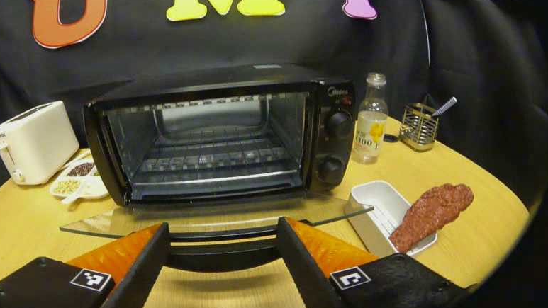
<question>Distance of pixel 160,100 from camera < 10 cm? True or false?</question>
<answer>false</answer>
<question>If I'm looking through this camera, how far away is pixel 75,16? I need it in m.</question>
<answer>0.307 m</answer>
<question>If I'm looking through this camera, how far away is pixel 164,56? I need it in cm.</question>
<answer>45.7 cm</answer>
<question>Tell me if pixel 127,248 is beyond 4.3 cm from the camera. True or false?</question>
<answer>true</answer>
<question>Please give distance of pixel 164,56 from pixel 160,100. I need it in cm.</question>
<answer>36.5 cm</answer>
